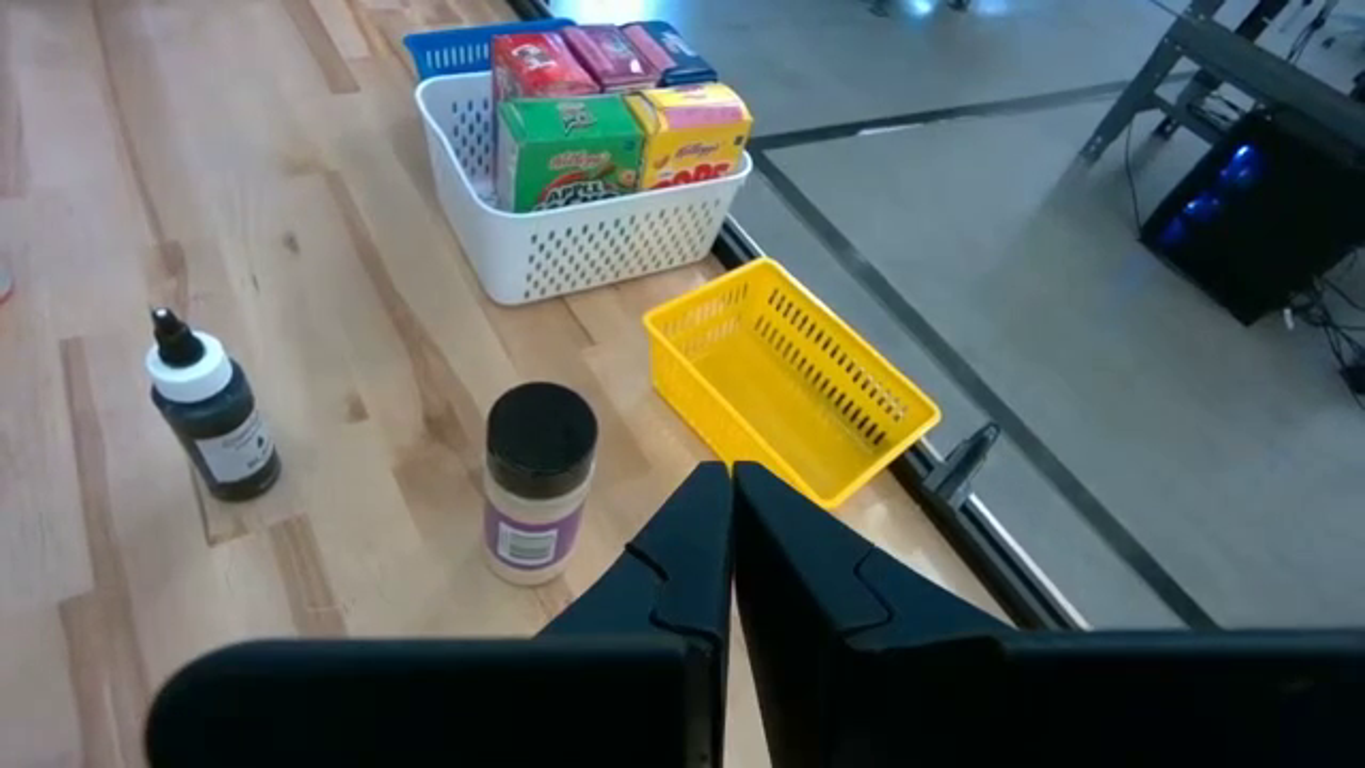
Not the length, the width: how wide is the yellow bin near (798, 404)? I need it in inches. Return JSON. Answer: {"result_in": 4.5}
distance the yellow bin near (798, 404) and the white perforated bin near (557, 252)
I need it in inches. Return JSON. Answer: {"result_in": 7.1}
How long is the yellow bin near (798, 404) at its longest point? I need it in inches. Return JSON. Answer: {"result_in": 6.4}
